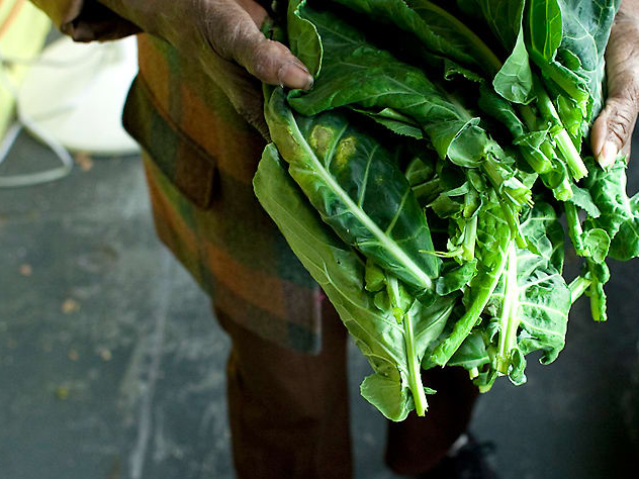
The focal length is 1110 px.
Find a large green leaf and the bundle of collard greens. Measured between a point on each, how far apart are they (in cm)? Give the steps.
Large green leaf: pixel (351, 293), depth: about 89.2 cm
Bundle of collard greens: pixel (453, 148), depth: about 86.0 cm
Offset in the image plane: about 14.0 cm
Depth offset = 89.2 - 86.0 = 3.2 cm
Total distance = sqrt(offset in the image plane^2 + depth offset^2) = sqrt(14.0^2 + 3.2^2) = 14.4 cm
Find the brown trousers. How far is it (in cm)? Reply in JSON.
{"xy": [317, 422], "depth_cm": 139.8}
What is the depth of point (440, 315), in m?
0.91
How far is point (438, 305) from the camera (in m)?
0.91
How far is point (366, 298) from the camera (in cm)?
88.6
